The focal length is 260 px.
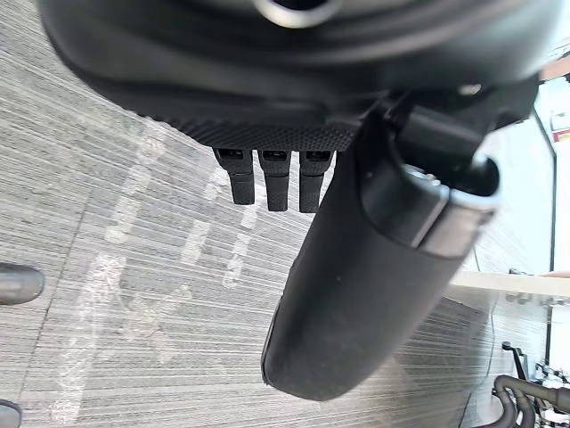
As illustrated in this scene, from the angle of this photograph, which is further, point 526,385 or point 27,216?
point 526,385

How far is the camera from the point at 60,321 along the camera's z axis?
0.50 metres

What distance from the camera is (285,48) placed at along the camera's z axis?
4.0cm

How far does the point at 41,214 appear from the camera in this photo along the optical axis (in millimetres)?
480

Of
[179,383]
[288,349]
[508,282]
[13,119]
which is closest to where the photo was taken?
[288,349]

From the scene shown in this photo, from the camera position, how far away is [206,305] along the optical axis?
674mm

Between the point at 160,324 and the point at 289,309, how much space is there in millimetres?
659

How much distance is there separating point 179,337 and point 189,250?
20.7 centimetres

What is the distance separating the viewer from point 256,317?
76.2cm

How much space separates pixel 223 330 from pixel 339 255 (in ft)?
2.40

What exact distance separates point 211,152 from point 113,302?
1.325 feet

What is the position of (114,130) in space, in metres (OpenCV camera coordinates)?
(-0.380, -0.199, 0.552)

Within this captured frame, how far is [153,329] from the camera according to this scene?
599 mm

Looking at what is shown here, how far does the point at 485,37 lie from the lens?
1.46 inches

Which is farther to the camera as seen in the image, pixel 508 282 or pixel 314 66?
pixel 508 282

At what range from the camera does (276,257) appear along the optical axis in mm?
812

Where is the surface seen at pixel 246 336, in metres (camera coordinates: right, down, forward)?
(-0.144, 0.305, 0.742)

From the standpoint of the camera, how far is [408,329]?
6.0cm

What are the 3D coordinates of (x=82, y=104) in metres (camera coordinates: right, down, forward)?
(-0.420, -0.237, 0.517)

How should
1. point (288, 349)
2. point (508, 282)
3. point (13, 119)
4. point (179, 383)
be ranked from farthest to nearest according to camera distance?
point (508, 282) → point (179, 383) → point (13, 119) → point (288, 349)

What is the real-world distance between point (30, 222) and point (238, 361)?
0.55m
